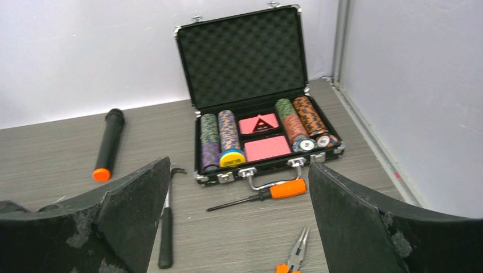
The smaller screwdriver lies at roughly 17.2 inches from the camera.
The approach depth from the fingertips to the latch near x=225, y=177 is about 6.1 inches.
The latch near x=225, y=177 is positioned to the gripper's left.
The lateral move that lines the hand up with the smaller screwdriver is 3.6 inches to the right.
